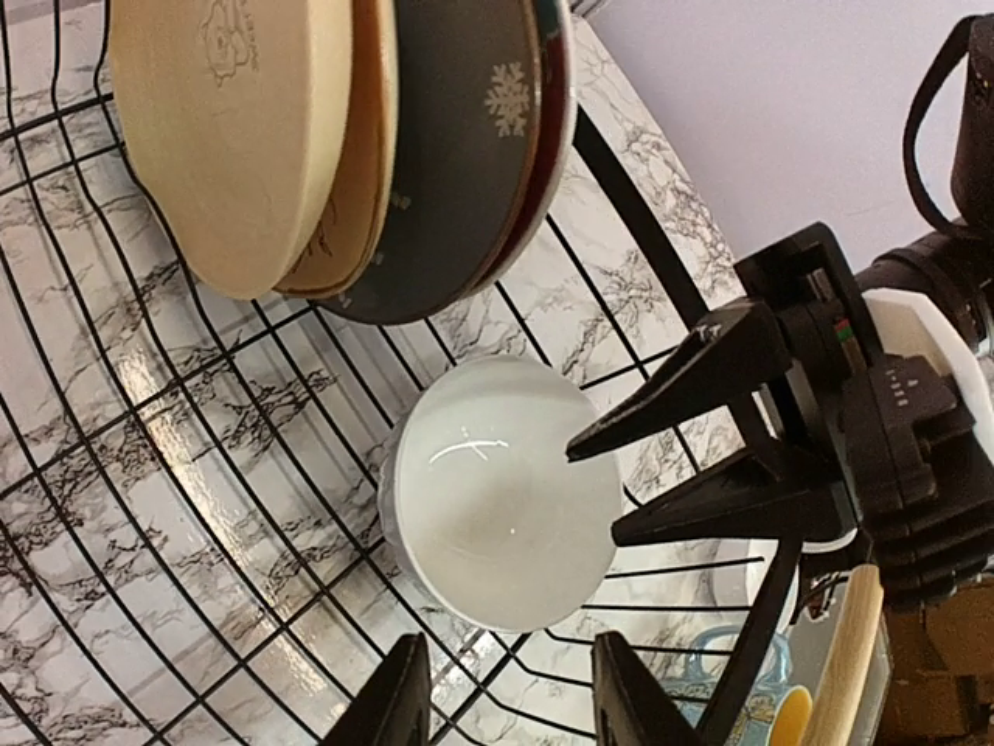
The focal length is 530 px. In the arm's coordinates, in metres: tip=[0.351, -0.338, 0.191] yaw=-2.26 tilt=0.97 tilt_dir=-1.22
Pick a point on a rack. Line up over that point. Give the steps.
Rack: at (205, 589)
Spot straight below the gripper: (296, 604)
Error right in the image ~ -0.045 m
Error up in the image ~ 0.003 m
Image right, in the arm's axes = (cos(yaw), sin(yaw)) = (cos(-2.26), sin(-2.26)) = (-0.636, -0.772)
Image up, in the arm's axes = (-sin(yaw), cos(yaw)) = (0.772, -0.636)
Move = error right * image right + error up * image up = -0.045 * (-0.636, -0.772) + 0.003 * (0.772, -0.636) = (0.031, 0.033) m
Goal = tip + move = (0.351, -0.338) + (0.031, 0.033) = (0.382, -0.305) m
Length of the move = sqrt(0.031**2 + 0.033**2) = 0.045 m
Lined up to begin with (within 0.02 m)? 0.045 >= 0.02, so no
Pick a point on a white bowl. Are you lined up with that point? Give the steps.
White bowl: at (499, 524)
Spot straight below the gripper: (296, 604)
Error right in the image ~ 0.086 m
Error up in the image ~ 0.044 m
Image right, in the arm's axes = (cos(yaw), sin(yaw)) = (cos(-2.26), sin(-2.26)) = (-0.636, -0.772)
Image up, in the arm's axes = (-sin(yaw), cos(yaw)) = (0.772, -0.636)
Move = error right * image right + error up * image up = 0.086 * (-0.636, -0.772) + 0.044 * (0.772, -0.636) = (-0.021, -0.094) m
Goal = tip + move = (0.351, -0.338) + (-0.021, -0.094) = (0.330, -0.432) m
Length of the move = sqrt((-0.021)**2 + (-0.094)**2) = 0.096 m
Lined up (within 0.02 m)? 0.096 >= 0.02, so no
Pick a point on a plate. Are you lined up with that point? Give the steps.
Plate: at (229, 86)
Spot straight below the gripper: (296, 604)
Error right in the image ~ -0.079 m
Error up in the image ~ 0.142 m
Image right, in the arm's axes = (cos(yaw), sin(yaw)) = (cos(-2.26), sin(-2.26)) = (-0.636, -0.772)
Image up, in the arm's axes = (-sin(yaw), cos(yaw)) = (0.772, -0.636)
Move = error right * image right + error up * image up = -0.079 * (-0.636, -0.772) + 0.142 * (0.772, -0.636) = (0.160, -0.029) m
Goal = tip + move = (0.351, -0.338) + (0.160, -0.029) = (0.511, -0.367) m
Length of the move = sqrt(0.160**2 + (-0.029)**2) = 0.163 m
Lined up (within 0.02 m)? 0.163 >= 0.02, so no
